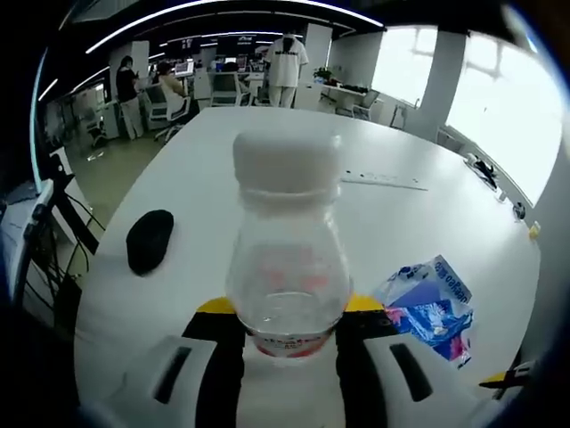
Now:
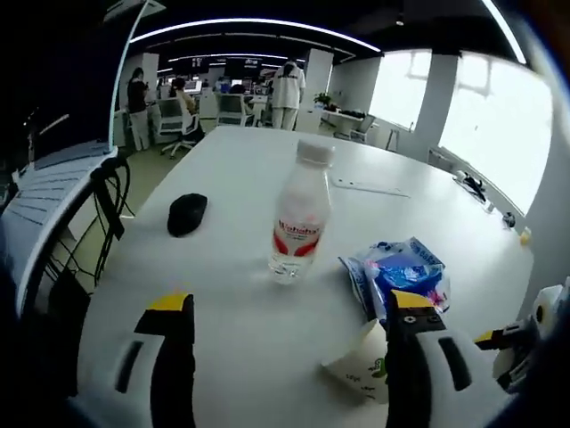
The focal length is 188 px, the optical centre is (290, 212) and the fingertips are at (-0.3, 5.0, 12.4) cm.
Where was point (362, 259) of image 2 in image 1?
[382, 297]
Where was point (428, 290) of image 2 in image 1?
[453, 337]
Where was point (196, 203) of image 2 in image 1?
[157, 228]
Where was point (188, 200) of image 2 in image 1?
[146, 224]
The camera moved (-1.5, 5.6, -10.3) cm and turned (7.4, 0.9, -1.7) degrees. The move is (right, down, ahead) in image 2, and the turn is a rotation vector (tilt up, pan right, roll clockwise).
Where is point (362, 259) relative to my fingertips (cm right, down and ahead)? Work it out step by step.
Same point in image 1: (382, 297)
Lens distortion: too large to triangulate
Depth by eye: about 27.6 cm
Right of the camera: about 11.5 cm
Down from the camera: about 7.4 cm
Offset = (right, down, depth) - fingertips = (11.5, 7.4, 27.6) - (-0.3, 5.0, 12.4) = (11.8, 2.4, 15.2) cm
If I closed now, would that point be between the fingertips? no
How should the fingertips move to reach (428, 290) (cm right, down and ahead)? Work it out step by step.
Same point in image 1: (453, 337)
Lens distortion: too large to triangulate
Depth by eye: about 20.0 cm
Right of the camera: about 20.1 cm
Down from the camera: about 11.3 cm
Offset = (right, down, depth) - fingertips = (20.1, 11.3, 20.0) - (-0.3, 5.0, 12.4) = (20.4, 6.3, 7.6) cm
If I closed now, would that point be between the fingertips? no
